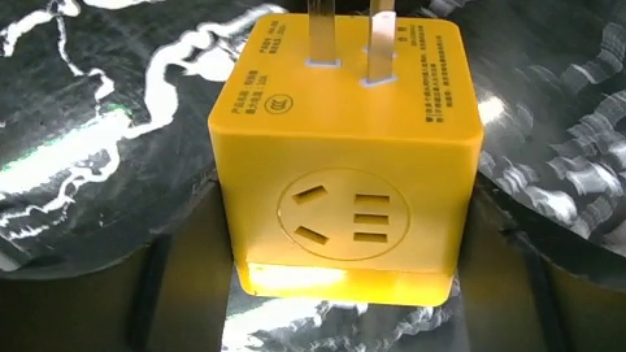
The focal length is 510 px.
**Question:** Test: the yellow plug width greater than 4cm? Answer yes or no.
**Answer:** Yes

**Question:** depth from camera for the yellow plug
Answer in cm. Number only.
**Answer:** 10.6

